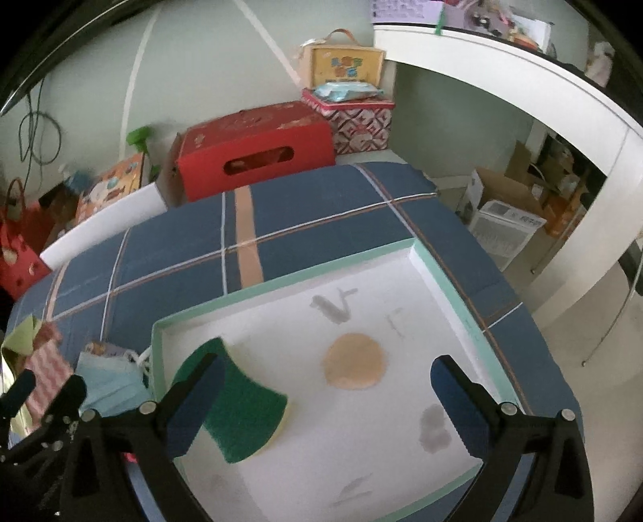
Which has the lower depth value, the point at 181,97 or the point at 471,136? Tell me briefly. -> the point at 181,97
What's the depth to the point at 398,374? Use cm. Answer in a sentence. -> It's roughly 20.5 centimeters from the lens.
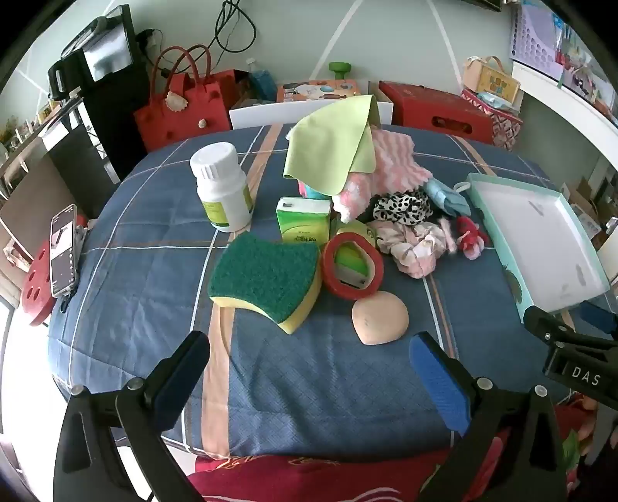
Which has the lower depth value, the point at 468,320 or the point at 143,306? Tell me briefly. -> the point at 468,320
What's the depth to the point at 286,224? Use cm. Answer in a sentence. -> It's roughly 21.4 centimeters from the lens.
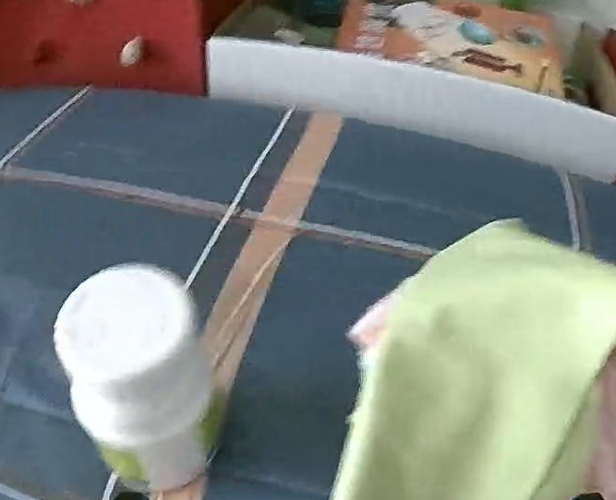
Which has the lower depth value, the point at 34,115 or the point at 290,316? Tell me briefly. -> the point at 290,316
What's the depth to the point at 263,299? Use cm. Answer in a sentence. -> It's roughly 32.1 centimeters from the lens.
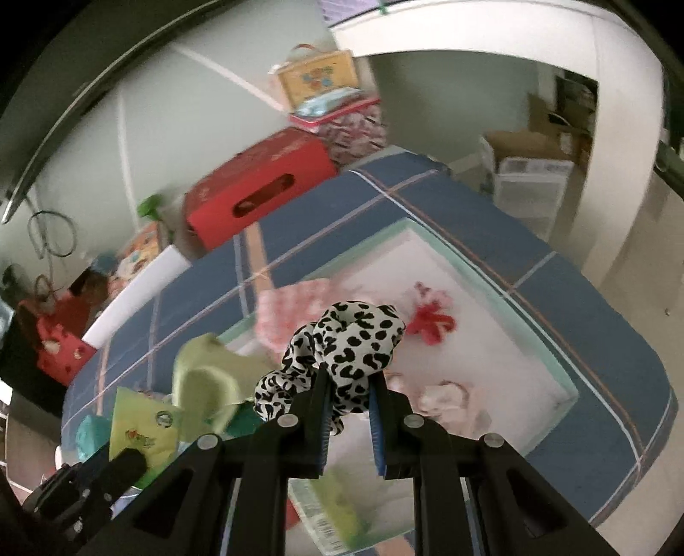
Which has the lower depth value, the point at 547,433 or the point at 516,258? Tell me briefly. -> the point at 547,433
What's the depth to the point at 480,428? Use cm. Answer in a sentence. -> It's roughly 16.4 centimeters from the lens.
